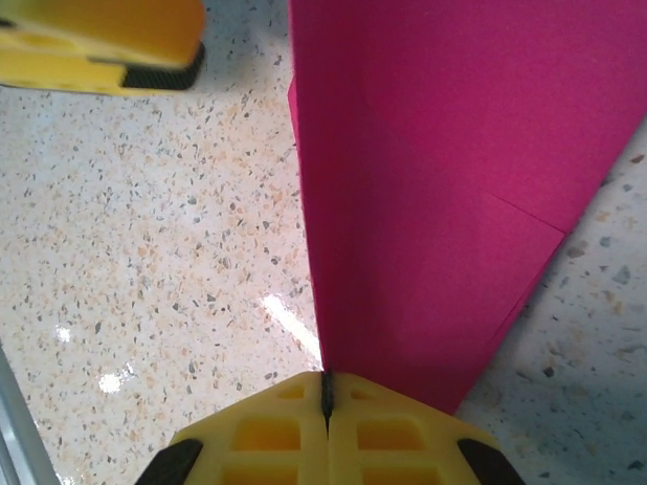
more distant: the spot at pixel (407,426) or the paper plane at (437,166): the paper plane at (437,166)
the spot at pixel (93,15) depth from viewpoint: 7 cm
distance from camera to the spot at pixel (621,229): 9 cm
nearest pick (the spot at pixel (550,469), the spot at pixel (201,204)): the spot at pixel (550,469)
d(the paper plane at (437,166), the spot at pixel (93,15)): 8 cm
